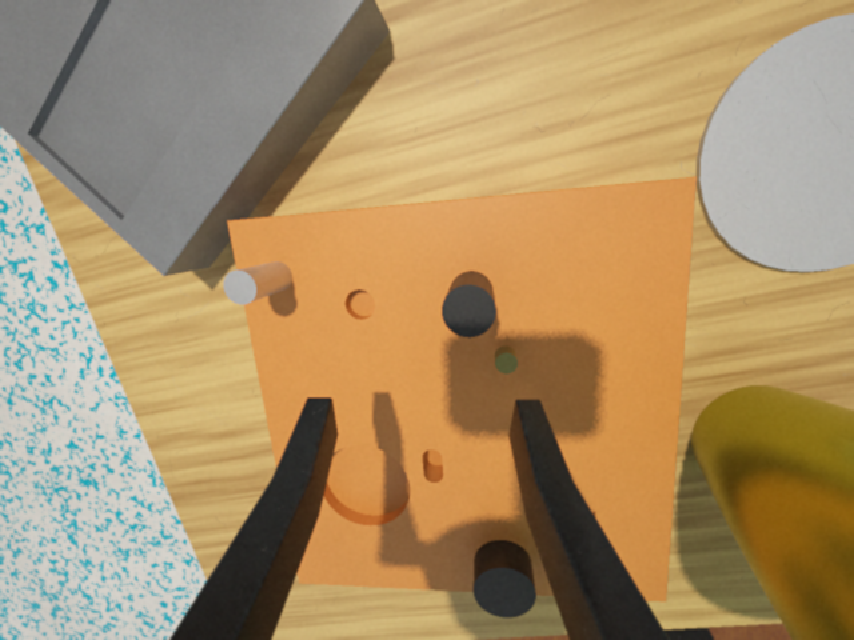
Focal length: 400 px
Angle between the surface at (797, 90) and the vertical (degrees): 90 deg
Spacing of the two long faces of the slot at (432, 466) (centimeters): 1 centimeter
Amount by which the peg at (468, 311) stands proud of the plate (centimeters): 4 centimeters
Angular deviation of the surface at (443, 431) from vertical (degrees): 90 deg
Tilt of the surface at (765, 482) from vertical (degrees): 8 deg
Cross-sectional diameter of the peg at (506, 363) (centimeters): 1 centimeter
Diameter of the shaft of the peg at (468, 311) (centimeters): 2 centimeters
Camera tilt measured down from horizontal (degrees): 74 deg
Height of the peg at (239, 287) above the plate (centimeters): 3 centimeters
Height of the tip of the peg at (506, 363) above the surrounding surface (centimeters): 1 centimeter
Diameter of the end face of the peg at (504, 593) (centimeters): 3 centimeters
